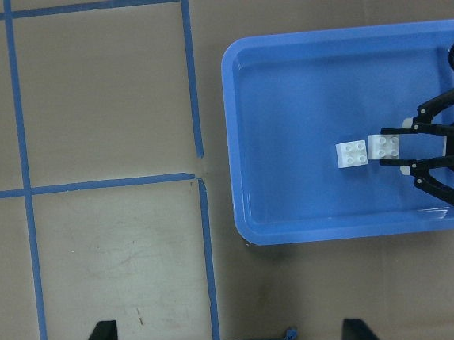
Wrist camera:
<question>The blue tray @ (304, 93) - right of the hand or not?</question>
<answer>Yes</answer>
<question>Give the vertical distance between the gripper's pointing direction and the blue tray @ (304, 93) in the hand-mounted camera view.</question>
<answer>0.155 meters up</answer>
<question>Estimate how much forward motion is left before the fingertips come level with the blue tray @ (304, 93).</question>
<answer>About 0.354 meters</answer>
